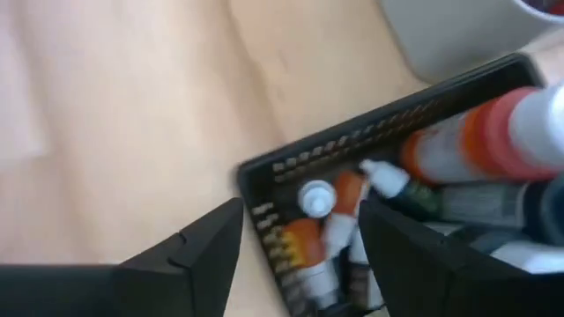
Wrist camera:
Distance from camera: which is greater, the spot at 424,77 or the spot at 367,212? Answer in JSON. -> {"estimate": "spot at 424,77"}
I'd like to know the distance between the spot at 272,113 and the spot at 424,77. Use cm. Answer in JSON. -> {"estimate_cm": 10.0}
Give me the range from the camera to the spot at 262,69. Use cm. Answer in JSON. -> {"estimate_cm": 18.6}
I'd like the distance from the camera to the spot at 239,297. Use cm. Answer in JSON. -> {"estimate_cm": 16.5}
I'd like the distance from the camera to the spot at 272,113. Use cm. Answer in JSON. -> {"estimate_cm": 18.2}
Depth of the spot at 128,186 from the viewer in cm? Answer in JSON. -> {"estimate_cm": 17.1}
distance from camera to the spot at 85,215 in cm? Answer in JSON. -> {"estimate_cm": 16.7}
